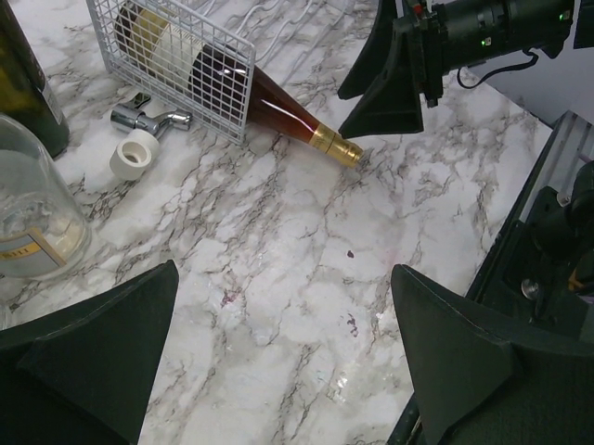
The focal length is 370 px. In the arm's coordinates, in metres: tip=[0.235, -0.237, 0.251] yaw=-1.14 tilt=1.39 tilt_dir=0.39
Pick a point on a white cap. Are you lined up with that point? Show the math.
White cap: pixel (131, 153)
Where the gripper would land if lowered vertically: (242, 363)
Offset right in the picture ≈ -0.134 m
Offset up in the picture ≈ 0.196 m
Picture right, in the arm's axes = (cos(yaw), sin(yaw)) = (cos(-1.14), sin(-1.14)) = (0.418, -0.909)
Picture up, in the arm's axes = (-sin(yaw), cos(yaw)) = (0.909, 0.418)
Move = offset right · picture right + offset up · picture up = -0.134 · (0.418, -0.909) + 0.196 · (0.909, 0.418) = (0.122, 0.204) m
Goal = tip + move = (0.235, -0.237) + (0.122, 0.204) = (0.357, -0.033) m
Length of the move = √(0.122² + 0.204²) = 0.238 m
Lined up (within 0.02 m)? 0.238 ≥ 0.02, so no
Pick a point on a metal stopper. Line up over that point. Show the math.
Metal stopper: pixel (147, 120)
Where the gripper would land if lowered vertically: (242, 363)
Offset right in the picture ≈ -0.132 m
Offset up in the picture ≈ 0.257 m
Picture right, in the arm's axes = (cos(yaw), sin(yaw)) = (cos(-1.14), sin(-1.14)) = (0.418, -0.909)
Picture up, in the arm's axes = (-sin(yaw), cos(yaw)) = (0.909, 0.418)
Move = offset right · picture right + offset up · picture up = -0.132 · (0.418, -0.909) + 0.257 · (0.909, 0.418) = (0.178, 0.227) m
Goal = tip + move = (0.235, -0.237) + (0.178, 0.227) = (0.413, -0.010) m
Length of the move = √(0.178² + 0.227²) = 0.288 m
Already lined up (within 0.02 m)? 0.288 ≥ 0.02, so no
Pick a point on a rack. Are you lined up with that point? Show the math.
Rack: pixel (186, 46)
Where the gripper would land if lowered vertically: (242, 363)
Offset right in the picture ≈ -0.095 m
Offset up in the picture ≈ 0.323 m
Picture right, in the arm's axes = (cos(yaw), sin(yaw)) = (cos(-1.14), sin(-1.14)) = (0.418, -0.909)
Picture up, in the arm's axes = (-sin(yaw), cos(yaw)) = (0.909, 0.418)
Move = offset right · picture right + offset up · picture up = -0.095 · (0.418, -0.909) + 0.323 · (0.909, 0.418) = (0.254, 0.221) m
Goal = tip + move = (0.235, -0.237) + (0.254, 0.221) = (0.489, -0.016) m
Length of the move = √(0.254² + 0.221²) = 0.337 m
Lined up (within 0.02 m)? 0.337 ≥ 0.02, so no
